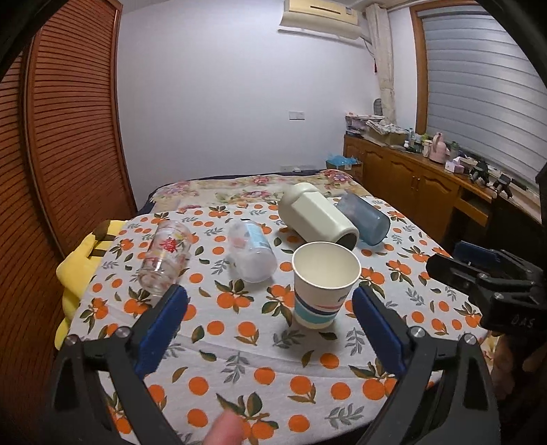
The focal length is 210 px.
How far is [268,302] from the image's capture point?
0.259 m

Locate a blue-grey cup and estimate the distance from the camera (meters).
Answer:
(364,219), 0.353 meters

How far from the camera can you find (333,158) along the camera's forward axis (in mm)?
2140

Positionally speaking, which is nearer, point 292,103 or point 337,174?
point 337,174

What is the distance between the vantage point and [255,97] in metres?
1.871

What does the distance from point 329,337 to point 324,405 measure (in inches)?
3.25

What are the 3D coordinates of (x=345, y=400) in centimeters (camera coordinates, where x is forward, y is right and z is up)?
(14.2, 7.0, -16.9)

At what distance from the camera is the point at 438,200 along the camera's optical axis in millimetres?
1148

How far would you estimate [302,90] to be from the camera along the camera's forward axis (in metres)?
1.918

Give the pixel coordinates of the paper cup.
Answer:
(325,283)

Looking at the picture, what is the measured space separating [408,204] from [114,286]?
181.5 centimetres

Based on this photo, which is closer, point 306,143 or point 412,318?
point 412,318

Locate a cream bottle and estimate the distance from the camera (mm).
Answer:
(318, 214), 320 mm

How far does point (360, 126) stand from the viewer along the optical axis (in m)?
1.950

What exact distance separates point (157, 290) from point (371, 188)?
2053mm

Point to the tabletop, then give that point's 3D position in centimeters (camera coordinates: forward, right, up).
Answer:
[259,347], at (20.0, -1.5, -13.4)

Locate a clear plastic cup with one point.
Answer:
(251,250)

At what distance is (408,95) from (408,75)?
23.3 cm

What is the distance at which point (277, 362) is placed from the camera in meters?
0.184

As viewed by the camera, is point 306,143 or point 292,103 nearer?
point 292,103

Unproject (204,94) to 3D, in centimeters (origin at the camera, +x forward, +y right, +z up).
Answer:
(173.4, -67.0, 125.7)

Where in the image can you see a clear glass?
(165, 255)

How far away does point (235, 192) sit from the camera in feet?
4.165
